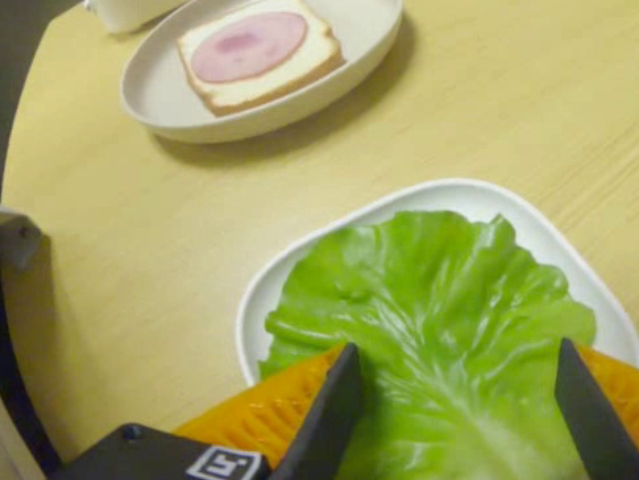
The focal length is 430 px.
Depth-wise, the white tray at 456,190 or the green lettuce leaf at 435,348: which comes first?

The green lettuce leaf sits closer.

What depth does the camera see the point at 501,173 at? Roughly is fine.

Looks like 20 centimetres.

For the point at 306,390 and the point at 154,331, whose distance to the camera is larger?

The point at 154,331, by depth.

If you stretched a string from the white tray at 456,190 straight to the point at 552,359, how long would it be? Roughly is fine.

I get 10 centimetres.

